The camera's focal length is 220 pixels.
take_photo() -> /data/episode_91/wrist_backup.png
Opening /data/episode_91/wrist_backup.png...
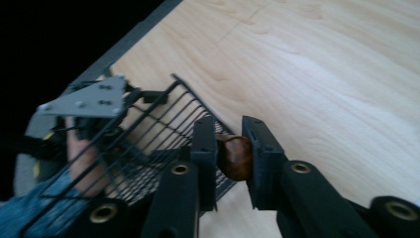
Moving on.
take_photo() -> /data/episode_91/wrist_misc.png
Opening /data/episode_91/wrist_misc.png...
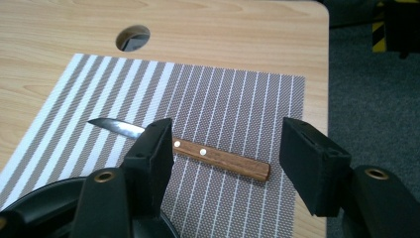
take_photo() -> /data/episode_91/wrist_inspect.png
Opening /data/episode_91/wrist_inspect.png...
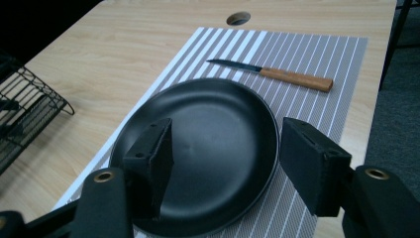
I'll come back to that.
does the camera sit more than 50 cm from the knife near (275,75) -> No.
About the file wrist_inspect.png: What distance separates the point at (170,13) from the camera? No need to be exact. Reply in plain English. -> I'd estimate 53 cm.
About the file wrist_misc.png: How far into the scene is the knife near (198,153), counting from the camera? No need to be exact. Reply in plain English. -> It's roughly 20 cm from the lens.
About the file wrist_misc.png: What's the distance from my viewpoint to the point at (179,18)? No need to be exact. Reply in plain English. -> I'd estimate 30 cm.
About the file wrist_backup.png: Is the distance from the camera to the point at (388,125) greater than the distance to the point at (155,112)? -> No.
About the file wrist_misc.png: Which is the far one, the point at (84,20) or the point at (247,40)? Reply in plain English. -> The point at (84,20), I'd say.
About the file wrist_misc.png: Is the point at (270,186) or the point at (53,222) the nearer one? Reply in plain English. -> The point at (53,222) is closer.
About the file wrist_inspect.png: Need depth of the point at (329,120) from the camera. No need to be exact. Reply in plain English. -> I'd say 26 cm.
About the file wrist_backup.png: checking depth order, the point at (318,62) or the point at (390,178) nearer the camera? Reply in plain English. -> The closer one is the point at (390,178).
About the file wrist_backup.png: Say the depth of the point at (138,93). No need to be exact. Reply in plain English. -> Maybe 32 cm.
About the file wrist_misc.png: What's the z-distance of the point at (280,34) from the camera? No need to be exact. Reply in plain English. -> 26 cm.
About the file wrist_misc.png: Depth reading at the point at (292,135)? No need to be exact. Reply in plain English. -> Roughly 9 cm from the viewpoint.
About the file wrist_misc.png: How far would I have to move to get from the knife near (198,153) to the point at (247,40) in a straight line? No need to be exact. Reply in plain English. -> Approximately 15 cm.
